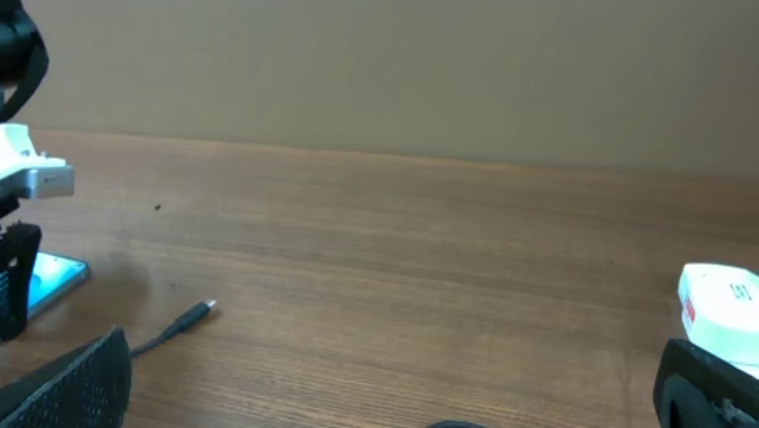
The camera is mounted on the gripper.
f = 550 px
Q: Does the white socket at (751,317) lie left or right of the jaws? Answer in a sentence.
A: With respect to the fingers, the white socket at (751,317) is located on the right.
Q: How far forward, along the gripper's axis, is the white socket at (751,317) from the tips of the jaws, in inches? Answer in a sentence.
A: The white socket at (751,317) lies ahead of the gripper tips, along the gripper axis, by 6.7 in.
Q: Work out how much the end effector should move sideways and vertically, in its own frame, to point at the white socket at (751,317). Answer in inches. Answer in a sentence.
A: Aligning the claw with the white socket at (751,317) in the gripper's own frame takes 7.8 in right and 5.2 in down.
